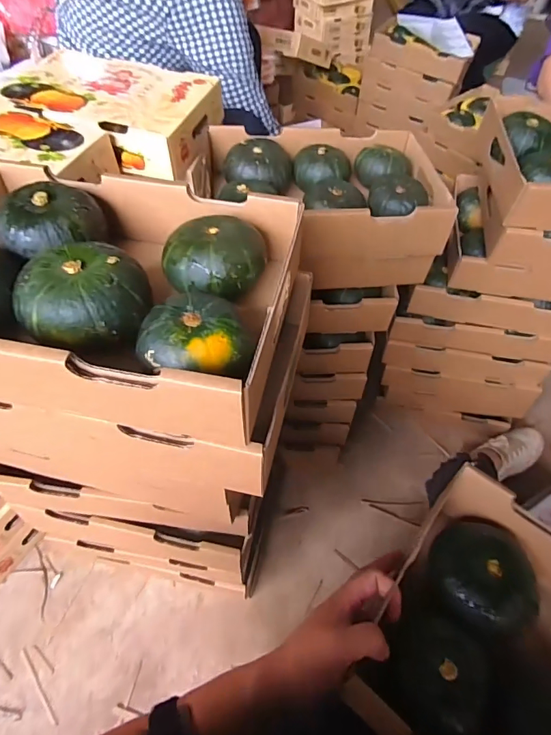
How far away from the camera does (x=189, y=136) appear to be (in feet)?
2.197

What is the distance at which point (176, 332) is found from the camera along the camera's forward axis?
0.958 feet

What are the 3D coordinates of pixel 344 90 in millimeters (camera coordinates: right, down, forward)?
(242, -969, 1450)

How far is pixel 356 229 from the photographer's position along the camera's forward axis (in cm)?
50.6

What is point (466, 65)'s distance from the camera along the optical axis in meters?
1.194

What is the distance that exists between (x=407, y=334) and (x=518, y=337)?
190 millimetres

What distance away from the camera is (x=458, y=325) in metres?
0.740

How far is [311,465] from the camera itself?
2.768 feet

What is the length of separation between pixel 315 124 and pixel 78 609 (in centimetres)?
161.4

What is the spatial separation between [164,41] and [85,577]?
1.043 meters

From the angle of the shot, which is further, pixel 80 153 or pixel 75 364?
pixel 80 153

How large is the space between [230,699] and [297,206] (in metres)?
0.389

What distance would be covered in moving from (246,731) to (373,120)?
5.145 ft

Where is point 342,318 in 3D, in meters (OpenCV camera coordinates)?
(0.095, -0.070, 0.599)

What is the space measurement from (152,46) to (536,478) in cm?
122.3

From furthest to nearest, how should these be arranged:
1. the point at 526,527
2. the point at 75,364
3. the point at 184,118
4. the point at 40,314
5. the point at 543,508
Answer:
the point at 543,508
the point at 184,118
the point at 526,527
the point at 40,314
the point at 75,364

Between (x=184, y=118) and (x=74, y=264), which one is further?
(x=184, y=118)

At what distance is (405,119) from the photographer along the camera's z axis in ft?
4.340

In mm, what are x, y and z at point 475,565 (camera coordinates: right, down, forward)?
(177, 173, 383)

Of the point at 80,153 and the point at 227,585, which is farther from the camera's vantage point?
the point at 227,585

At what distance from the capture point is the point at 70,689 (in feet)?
2.335

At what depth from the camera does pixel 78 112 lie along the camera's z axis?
2.095ft

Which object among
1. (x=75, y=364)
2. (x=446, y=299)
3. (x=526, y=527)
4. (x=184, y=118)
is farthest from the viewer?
(x=446, y=299)
